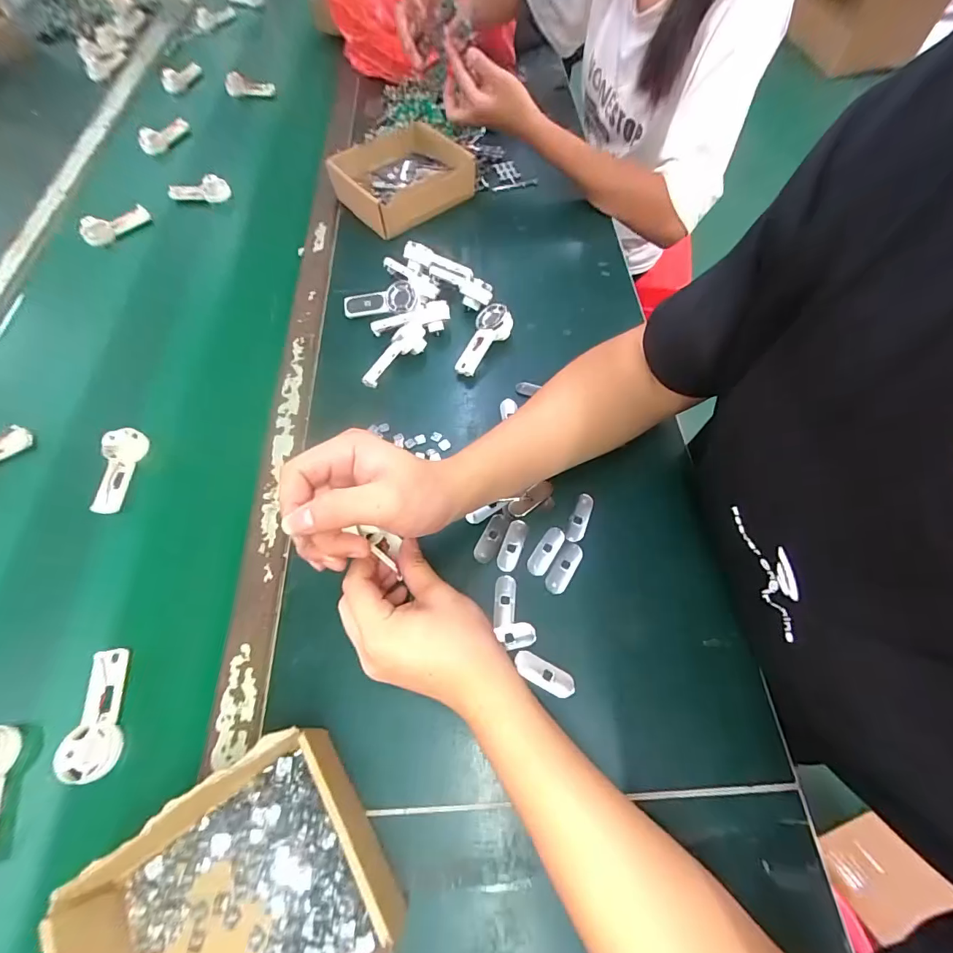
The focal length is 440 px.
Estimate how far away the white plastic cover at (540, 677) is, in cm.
35.8
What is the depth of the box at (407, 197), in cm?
64.6
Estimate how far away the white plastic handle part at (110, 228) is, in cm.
64.0
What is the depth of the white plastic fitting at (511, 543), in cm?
41.2
